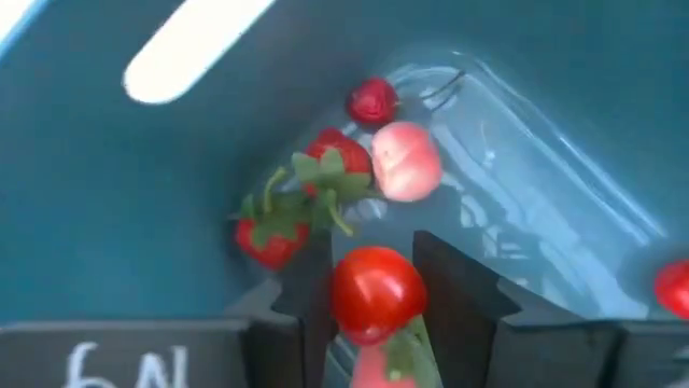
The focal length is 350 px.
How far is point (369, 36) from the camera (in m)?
0.137
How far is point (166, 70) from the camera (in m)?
0.096
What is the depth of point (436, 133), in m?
0.162
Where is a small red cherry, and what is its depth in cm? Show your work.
Position in the image: (371, 101)
Edge pixels: (347, 101), (397, 101)
Apparent span = 397 - 347 = 50 px
Physical span ~ 2.3 cm
Distance from the camera = focal length * physical span / apparent span = 350 * 2.3 / 50 = 16.1 cm
